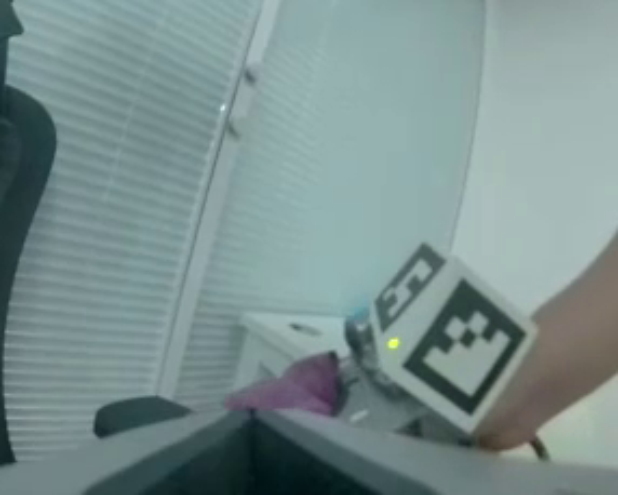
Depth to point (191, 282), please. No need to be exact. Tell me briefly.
0.53 m or so.

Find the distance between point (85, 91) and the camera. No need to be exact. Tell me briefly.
About 0.38 m from the camera.

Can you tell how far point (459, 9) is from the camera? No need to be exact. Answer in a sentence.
That's 1.19 m.

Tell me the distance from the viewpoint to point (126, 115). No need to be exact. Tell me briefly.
0.43 m.

